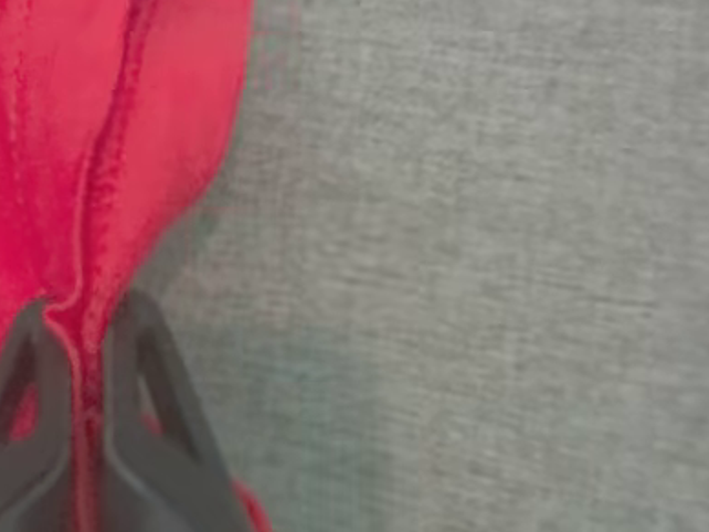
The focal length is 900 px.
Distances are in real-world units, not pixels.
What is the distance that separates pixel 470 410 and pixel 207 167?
48 millimetres

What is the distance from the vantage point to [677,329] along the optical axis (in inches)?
5.47

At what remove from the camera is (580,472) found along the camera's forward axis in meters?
0.132

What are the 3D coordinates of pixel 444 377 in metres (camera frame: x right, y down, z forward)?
(0.011, 0.015, 0.134)

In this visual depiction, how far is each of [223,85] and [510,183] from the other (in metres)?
0.044

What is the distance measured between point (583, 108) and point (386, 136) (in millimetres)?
28

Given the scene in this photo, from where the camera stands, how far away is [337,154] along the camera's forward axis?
5.54 inches

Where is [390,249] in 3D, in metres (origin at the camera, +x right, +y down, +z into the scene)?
(0.004, -0.002, 0.137)

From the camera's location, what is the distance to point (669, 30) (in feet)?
0.497

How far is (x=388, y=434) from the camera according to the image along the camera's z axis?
0.428 feet

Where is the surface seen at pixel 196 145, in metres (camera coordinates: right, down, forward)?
(-0.021, -0.016, 0.121)

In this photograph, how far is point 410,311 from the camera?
0.135 m

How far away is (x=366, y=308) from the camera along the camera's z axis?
135 millimetres

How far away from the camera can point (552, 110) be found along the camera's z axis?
0.146 meters

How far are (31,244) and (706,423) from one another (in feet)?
0.298

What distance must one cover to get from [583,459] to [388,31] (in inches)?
2.65

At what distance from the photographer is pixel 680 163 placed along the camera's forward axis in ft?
0.478
